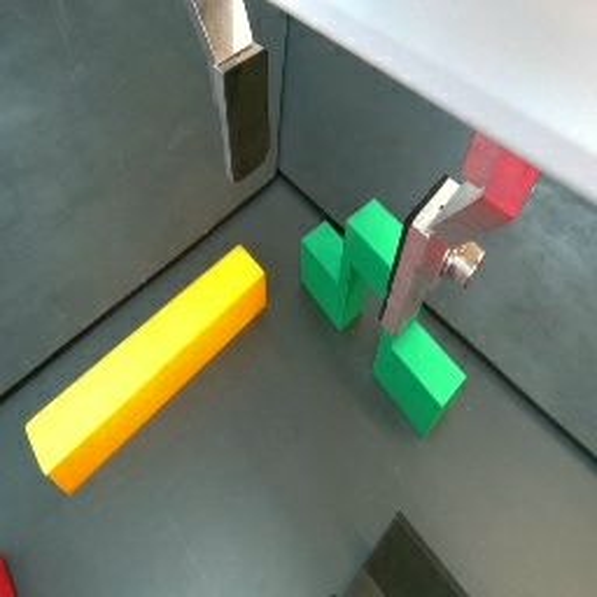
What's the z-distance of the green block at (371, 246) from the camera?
Roughly 0.259 metres.

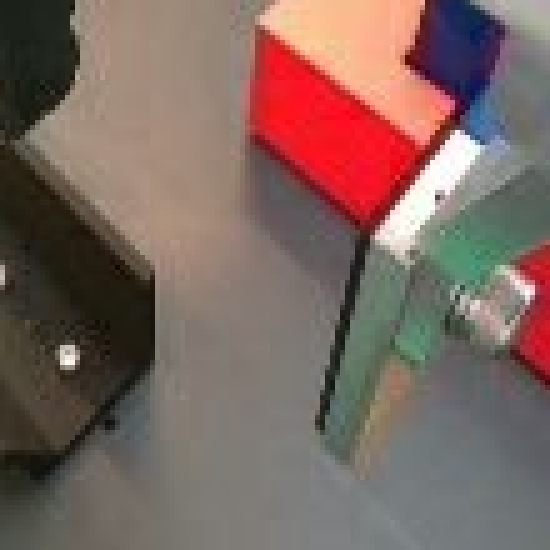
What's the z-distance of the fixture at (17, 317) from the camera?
Roughly 0.351 metres.

